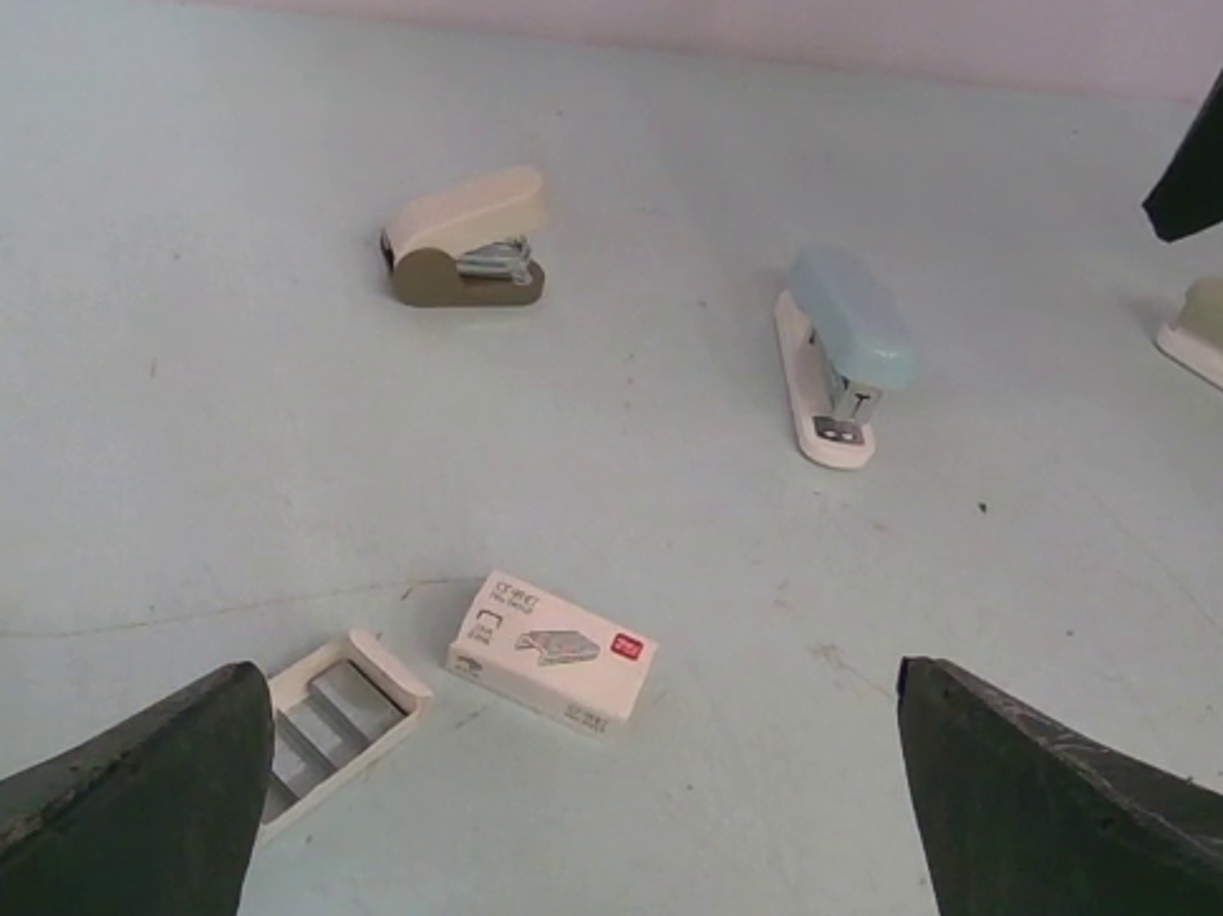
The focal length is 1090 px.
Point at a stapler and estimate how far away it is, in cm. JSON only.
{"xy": [460, 263], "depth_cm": 42.5}
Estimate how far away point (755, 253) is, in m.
0.516
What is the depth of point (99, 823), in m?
0.097
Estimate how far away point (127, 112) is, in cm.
47.1
